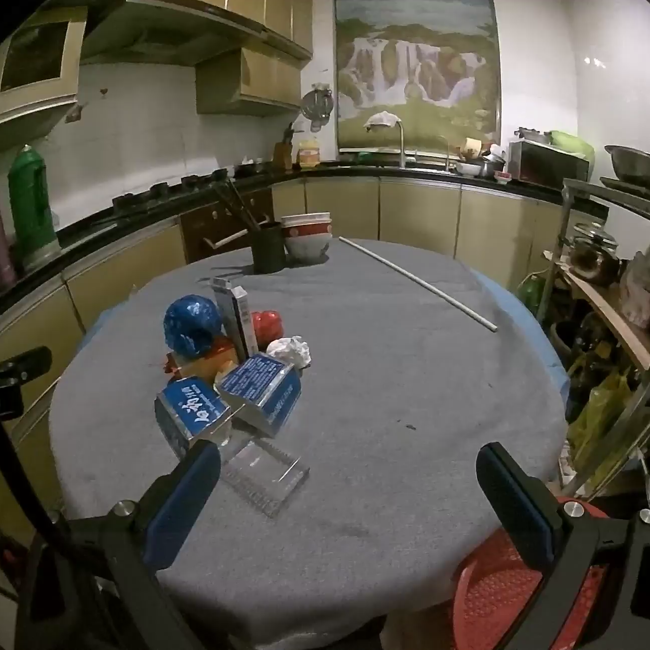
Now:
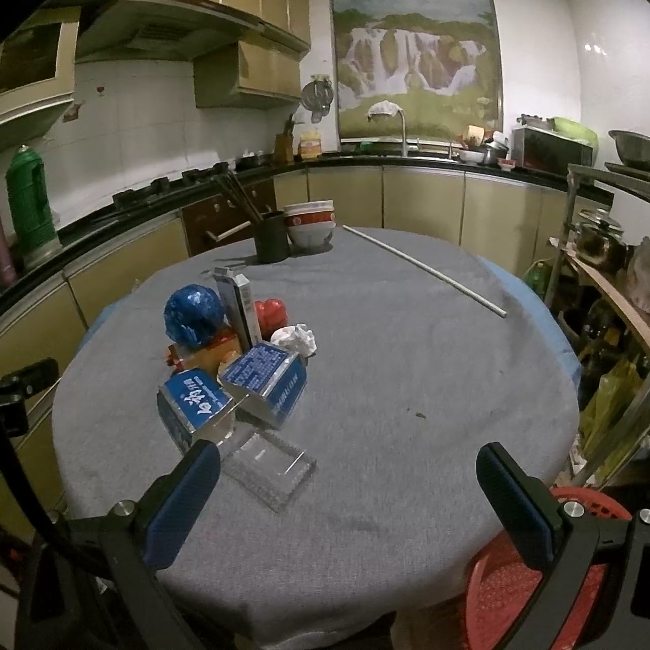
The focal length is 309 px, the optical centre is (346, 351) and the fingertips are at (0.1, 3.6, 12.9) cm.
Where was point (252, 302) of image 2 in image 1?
[249, 313]
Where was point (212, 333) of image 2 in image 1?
[209, 343]
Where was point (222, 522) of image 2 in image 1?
[217, 526]
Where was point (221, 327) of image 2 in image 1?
[218, 336]
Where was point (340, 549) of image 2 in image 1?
[330, 553]
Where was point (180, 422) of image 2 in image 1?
[177, 428]
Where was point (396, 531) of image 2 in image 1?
[385, 536]
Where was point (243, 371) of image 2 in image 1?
[239, 381]
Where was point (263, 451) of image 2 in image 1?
[257, 459]
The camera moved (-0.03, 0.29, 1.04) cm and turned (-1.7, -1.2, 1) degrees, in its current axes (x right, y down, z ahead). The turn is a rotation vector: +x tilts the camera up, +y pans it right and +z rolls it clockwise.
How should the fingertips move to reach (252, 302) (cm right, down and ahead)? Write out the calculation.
Match in image 1: (249, 313)
Lens distortion: small
With the camera's turn undone = (249, 313) rotated by (1.7, 1.2, -1) degrees = (255, 306)
Parallax in y = 306 − 302 = 4 px, too small to triangulate
Depth ≈ 33.7 cm
Right of the camera ≈ -10.7 cm
Down from the camera ≈ -5.5 cm
From the fingertips = (right, down, depth) − fingertips = (-10.7, -5.5, 33.7) − (0.1, 3.6, 12.9) = (-10.8, -9.1, 20.8) cm
Would closing now pinch that exact spot? no
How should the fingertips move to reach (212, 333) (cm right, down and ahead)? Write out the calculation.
Match in image 1: (209, 343)
Lens distortion: small
With the camera's turn undone = (209, 343) rotated by (1.7, 1.2, -1) degrees = (216, 336)
Parallax in x = 216 − 212 = 4 px, too small to triangulate
Depth ≈ 32.1 cm
Right of the camera ≈ -14.9 cm
Down from the camera ≈ -2.0 cm
From the fingertips = (right, down, depth) − fingertips = (-14.9, -2.0, 32.1) − (0.1, 3.6, 12.9) = (-15.0, -5.6, 19.2) cm
Would closing now pinch that exact spot? no
